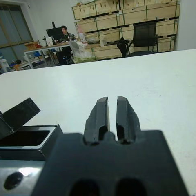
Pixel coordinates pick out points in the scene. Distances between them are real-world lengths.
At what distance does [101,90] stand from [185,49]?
240.7 centimetres

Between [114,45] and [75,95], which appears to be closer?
[75,95]

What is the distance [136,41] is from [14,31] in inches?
157.34

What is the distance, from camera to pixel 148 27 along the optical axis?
78.15 inches

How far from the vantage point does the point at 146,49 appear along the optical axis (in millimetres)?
2183

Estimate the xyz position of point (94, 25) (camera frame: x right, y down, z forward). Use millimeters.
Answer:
(-63, -1496, 2604)

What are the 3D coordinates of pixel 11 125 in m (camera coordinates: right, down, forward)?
(-0.109, 0.036, 0.164)

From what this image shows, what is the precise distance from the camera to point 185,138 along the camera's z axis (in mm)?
145

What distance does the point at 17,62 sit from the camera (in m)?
3.800

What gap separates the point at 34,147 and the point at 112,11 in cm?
286.7

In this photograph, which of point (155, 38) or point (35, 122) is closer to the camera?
point (35, 122)

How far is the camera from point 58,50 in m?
3.683

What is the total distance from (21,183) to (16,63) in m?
4.387

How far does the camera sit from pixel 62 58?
3588 millimetres

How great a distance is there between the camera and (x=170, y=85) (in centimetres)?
27.6

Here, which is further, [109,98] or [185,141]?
[109,98]

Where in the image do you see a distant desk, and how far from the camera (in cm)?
(45,48), 292.6 cm

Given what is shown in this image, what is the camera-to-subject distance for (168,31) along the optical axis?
2.097 meters
